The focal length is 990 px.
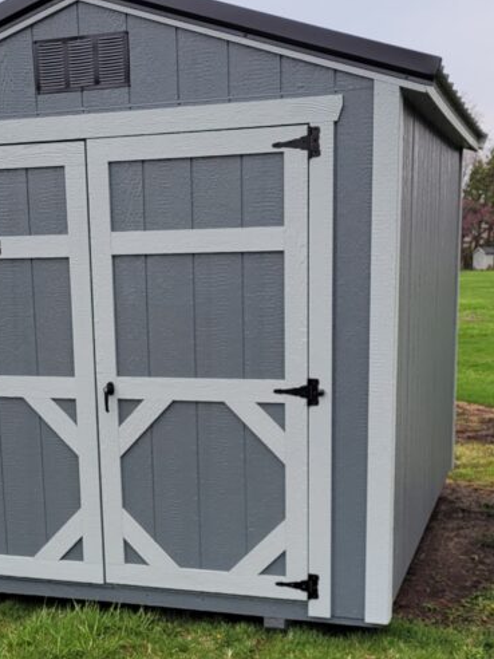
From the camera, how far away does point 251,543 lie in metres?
4.46

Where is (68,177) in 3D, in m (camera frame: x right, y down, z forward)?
(-0.81, -0.68, 4.55)

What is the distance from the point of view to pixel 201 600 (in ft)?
15.0

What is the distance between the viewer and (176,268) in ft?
14.6

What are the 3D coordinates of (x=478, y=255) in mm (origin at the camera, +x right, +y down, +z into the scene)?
(14132, -4379, 63755)

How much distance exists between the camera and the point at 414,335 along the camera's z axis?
5131mm

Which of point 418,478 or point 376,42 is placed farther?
point 418,478

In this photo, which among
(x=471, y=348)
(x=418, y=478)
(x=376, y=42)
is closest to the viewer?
(x=376, y=42)

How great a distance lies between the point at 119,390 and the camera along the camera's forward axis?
4556 mm

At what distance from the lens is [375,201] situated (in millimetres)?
4235

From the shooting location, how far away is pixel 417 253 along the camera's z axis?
5.10 metres

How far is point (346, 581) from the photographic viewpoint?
4366 millimetres

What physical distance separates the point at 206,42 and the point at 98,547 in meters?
2.32

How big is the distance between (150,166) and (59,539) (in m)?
1.80

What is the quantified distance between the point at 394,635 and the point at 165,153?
2.37 m

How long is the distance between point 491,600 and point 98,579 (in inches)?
78.1

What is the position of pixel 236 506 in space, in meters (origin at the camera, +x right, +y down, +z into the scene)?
(-0.05, 0.81, 4.47)

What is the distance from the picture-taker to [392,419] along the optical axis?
432 cm

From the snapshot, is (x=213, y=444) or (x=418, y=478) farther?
(x=418, y=478)

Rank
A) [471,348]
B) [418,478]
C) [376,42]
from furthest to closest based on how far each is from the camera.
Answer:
[471,348] > [418,478] > [376,42]

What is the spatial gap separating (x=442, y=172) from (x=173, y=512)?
111 inches

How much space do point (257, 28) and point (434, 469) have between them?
3.26 m
